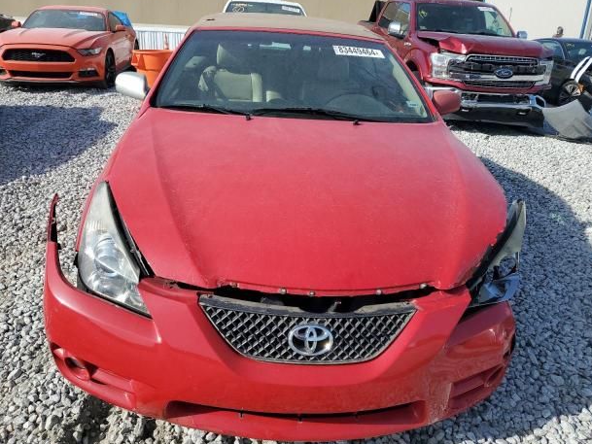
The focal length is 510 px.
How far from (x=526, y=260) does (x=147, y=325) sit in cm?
312

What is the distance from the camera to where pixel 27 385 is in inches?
89.9

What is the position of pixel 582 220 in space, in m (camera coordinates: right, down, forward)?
(2.68, -0.02, 4.75)

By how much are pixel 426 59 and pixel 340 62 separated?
4.59 meters

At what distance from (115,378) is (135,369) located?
14 cm

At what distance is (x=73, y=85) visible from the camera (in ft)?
30.5

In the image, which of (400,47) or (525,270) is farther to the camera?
(400,47)

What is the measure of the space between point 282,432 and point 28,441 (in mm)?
1051

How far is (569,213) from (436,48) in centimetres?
349

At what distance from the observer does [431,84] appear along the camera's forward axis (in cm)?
733

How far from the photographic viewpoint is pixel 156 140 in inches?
97.4

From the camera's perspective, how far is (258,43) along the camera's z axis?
323cm

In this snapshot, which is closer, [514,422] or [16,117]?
[514,422]

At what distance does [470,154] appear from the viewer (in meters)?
2.79

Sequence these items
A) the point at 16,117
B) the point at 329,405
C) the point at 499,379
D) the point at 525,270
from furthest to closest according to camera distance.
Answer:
the point at 16,117 → the point at 525,270 → the point at 499,379 → the point at 329,405

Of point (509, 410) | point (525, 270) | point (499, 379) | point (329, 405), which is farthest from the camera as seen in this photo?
point (525, 270)

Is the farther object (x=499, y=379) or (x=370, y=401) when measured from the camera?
(x=499, y=379)

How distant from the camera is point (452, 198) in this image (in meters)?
2.23

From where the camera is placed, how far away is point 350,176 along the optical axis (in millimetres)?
2295

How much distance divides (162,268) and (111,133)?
207 inches

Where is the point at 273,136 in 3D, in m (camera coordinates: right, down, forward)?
(-0.11, -0.44, 2.59)

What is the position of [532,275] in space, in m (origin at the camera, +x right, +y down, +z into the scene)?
(1.70, 0.38, 3.65)

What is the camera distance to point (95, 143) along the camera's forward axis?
238 inches
